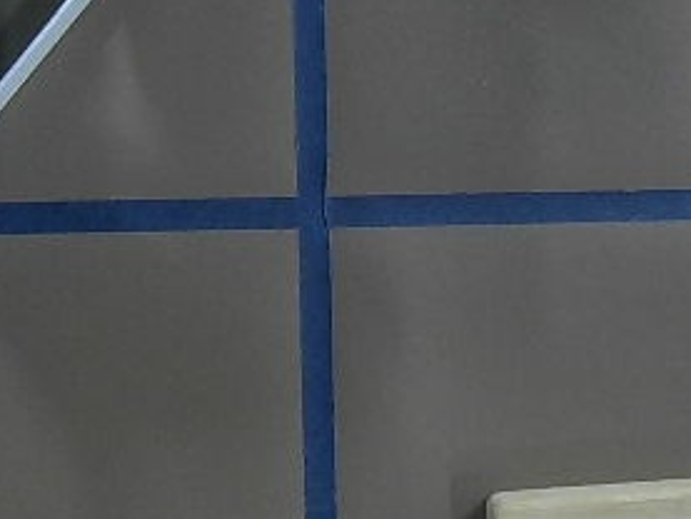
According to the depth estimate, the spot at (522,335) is 0.362 m from the camera.
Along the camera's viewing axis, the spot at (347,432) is 0.362 m out.
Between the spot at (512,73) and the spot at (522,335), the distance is 0.082 m.
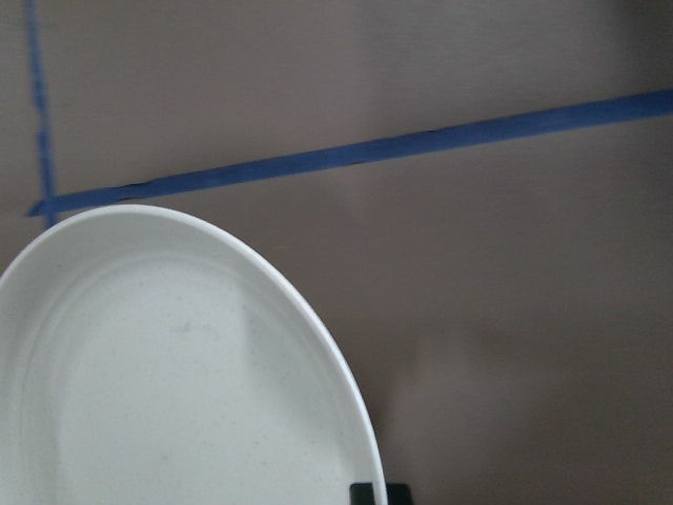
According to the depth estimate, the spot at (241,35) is 0.254 m from the camera.
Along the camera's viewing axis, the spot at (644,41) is 0.199 m out.
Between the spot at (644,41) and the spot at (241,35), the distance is 0.187 m.
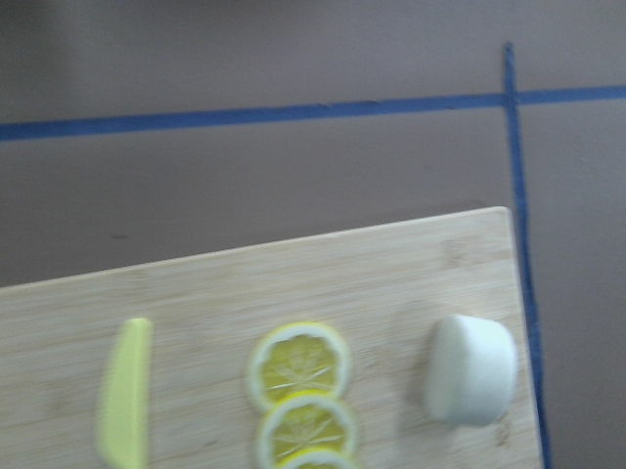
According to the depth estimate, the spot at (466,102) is 0.312 m from the camera.
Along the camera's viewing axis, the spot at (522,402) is 0.298 m out.
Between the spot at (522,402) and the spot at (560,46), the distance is 0.252 m.
